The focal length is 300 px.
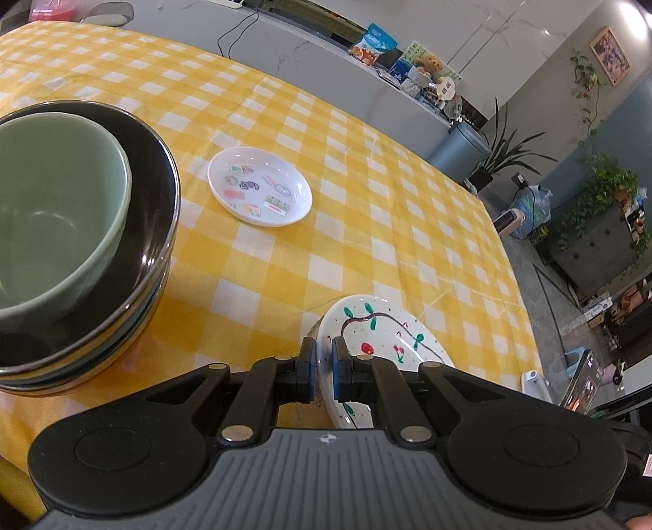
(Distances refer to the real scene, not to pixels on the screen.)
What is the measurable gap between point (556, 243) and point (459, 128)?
161.6 cm

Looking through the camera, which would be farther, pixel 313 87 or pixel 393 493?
pixel 313 87

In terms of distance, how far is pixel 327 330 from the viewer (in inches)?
6.66

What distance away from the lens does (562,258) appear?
2.207 meters

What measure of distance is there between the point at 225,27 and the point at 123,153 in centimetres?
170.3

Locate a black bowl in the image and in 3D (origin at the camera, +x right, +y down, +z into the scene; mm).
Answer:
(151, 196), at (-74, -32, 110)

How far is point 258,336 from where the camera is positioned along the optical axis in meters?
0.193

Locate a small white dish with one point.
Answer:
(260, 192)

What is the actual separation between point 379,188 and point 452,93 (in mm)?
1692

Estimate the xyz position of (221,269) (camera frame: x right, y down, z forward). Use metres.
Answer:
(-0.074, -0.002, 0.205)

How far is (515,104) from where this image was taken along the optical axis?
5.131 ft

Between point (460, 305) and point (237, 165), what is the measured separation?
293 mm

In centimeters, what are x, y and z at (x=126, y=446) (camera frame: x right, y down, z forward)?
(-4.3, 3.7, 4.6)

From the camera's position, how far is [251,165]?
0.909ft

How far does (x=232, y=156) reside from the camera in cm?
26.0

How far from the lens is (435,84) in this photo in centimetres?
151.7

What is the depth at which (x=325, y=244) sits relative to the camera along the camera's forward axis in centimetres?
27.3

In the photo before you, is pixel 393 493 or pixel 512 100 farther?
pixel 512 100

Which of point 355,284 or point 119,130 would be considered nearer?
point 119,130

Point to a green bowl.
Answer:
(57, 212)
